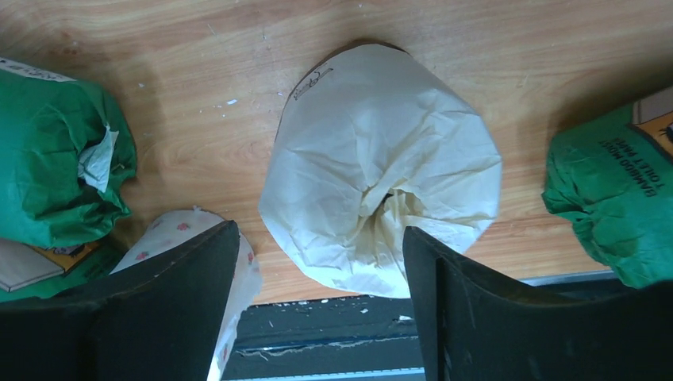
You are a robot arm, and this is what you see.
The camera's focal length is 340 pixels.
Operator: In the camera image, which side of the gripper is the green-wrapped paper towel at [66, 142] on: left or right?
Robot: Left.
Operator: Which direction, right or left, gets the cream-wrapped roll over to the green-wrapped paper towel at [66, 142]?
Robot: Left.
Operator: Advancing 47 millimetres: do the gripper fingertips stop short of the green-wrapped paper towel at [66, 142]? Return a boolean.
Robot: True
